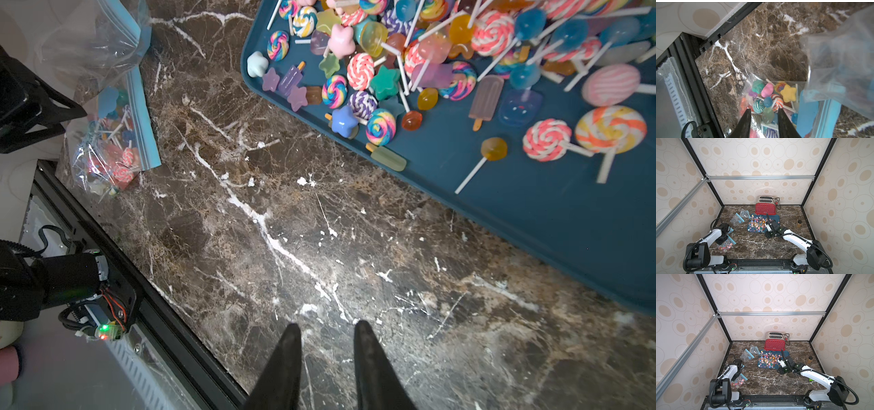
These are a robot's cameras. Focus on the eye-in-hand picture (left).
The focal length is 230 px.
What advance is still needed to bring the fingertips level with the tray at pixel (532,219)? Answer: 7.0 cm.
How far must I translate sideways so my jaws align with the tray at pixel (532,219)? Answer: Right 13.5 cm.
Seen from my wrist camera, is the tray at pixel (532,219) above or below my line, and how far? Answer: Up 1.1 cm.
